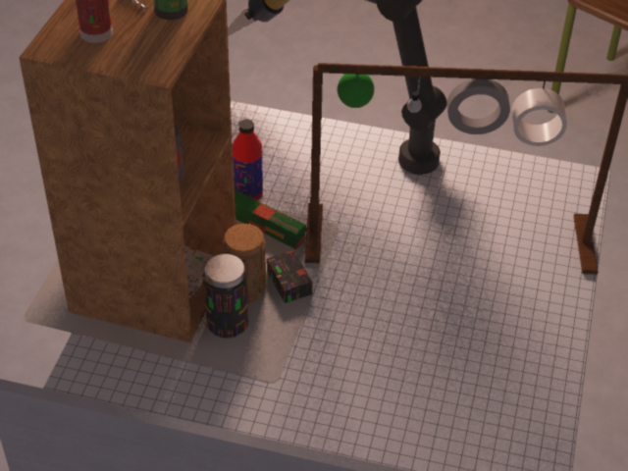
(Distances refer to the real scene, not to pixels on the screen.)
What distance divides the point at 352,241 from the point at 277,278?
202 millimetres

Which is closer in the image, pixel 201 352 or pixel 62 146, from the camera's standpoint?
pixel 62 146

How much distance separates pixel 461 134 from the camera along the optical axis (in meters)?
3.994

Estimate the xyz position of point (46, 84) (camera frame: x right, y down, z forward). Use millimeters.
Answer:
(-415, -234, 1892)

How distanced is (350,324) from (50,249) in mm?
1568

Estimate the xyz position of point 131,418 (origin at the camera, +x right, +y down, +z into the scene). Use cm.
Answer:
(-28.5, 28.6, 190.9)

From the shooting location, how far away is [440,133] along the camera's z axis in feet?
13.110

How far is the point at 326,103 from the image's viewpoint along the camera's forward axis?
4.095 metres

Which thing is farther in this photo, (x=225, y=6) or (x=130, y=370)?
(x=130, y=370)

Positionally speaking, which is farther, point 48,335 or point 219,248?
point 48,335

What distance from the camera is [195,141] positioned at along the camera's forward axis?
218.2 centimetres

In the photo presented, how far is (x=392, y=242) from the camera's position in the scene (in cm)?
243.8

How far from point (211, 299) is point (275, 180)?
452 millimetres

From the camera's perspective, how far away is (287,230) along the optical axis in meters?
2.396

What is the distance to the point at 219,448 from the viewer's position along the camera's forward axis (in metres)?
1.903

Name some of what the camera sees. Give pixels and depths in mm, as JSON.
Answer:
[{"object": "box", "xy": [289, 276], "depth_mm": 2319}]

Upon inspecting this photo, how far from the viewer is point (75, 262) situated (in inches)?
85.96

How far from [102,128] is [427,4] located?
277.5 centimetres
